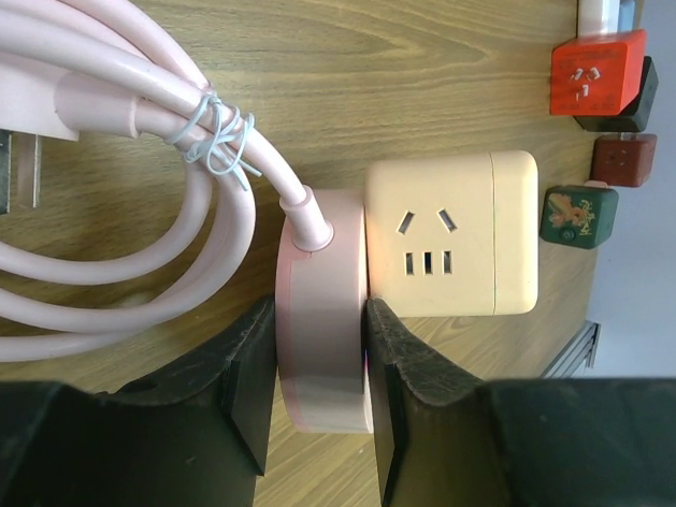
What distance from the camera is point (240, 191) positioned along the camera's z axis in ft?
0.372

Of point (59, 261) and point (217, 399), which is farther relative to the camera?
point (59, 261)

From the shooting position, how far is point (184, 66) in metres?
0.097

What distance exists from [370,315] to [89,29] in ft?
0.316

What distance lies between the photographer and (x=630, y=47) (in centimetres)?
33.9

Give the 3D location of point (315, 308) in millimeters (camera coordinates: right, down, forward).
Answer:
(-7, 18, 135)

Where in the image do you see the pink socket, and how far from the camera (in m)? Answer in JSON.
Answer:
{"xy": [325, 285], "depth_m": 0.136}

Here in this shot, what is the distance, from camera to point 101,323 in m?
0.122

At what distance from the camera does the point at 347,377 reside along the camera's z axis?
0.137 metres

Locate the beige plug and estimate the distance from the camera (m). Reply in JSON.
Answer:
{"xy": [450, 234], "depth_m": 0.142}

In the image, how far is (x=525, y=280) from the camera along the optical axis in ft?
0.466

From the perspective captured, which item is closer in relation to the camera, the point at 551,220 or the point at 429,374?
the point at 429,374

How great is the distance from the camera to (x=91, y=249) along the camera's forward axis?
0.467 ft

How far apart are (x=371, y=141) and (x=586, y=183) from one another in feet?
1.377

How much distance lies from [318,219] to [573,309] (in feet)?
2.052

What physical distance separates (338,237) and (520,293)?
0.214 ft

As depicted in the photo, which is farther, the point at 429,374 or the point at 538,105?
the point at 538,105

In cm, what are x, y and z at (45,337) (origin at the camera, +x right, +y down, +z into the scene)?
(-8.7, 2.5, 12.4)

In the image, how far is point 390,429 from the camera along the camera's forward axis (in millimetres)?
76
